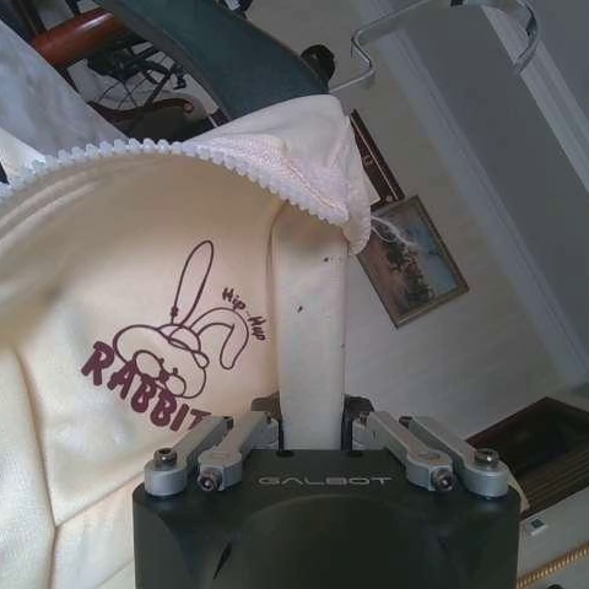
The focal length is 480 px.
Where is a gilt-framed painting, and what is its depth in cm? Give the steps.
Pixel: (411, 270)
Edges: (379, 210), (432, 308)
Size in pixels = sqrt((432 - 379)^2 + (308 - 210)^2) = 111 px
Actual size ≈ 82.7 cm
Distance from the camera = focal length * actual size / size in pixels = 480 * 82.7 / 111 = 357.6 cm
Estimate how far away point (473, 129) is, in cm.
336.5
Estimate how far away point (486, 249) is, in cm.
355.5
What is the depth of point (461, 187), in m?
3.57
